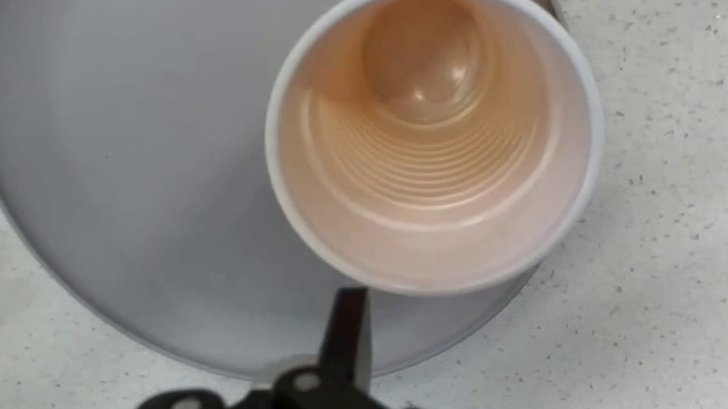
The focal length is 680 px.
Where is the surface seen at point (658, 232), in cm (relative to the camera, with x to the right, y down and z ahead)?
(14.4, 1.4, 32.3)

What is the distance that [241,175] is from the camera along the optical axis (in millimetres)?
328

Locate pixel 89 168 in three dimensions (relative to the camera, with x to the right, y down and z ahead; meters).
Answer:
(-0.127, -0.016, 0.333)

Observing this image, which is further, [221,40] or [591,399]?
[591,399]

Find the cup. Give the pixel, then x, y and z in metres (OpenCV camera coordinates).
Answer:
(433, 148), at (0.029, -0.023, 0.283)

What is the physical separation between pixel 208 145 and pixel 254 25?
0.197ft

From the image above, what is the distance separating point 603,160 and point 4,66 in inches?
10.48

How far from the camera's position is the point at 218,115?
12.43 inches

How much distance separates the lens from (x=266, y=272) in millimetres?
349

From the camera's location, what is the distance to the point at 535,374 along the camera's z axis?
0.366 m

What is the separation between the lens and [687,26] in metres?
0.281

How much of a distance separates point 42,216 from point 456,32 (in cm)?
21.3

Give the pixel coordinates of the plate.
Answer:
(110, 92)

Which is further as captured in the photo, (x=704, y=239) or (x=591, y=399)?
(x=591, y=399)

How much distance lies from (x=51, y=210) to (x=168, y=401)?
259 millimetres

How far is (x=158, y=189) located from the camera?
0.335 m

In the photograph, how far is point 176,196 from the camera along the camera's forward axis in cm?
33.5

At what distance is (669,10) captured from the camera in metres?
0.279

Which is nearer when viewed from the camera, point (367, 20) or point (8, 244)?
point (367, 20)
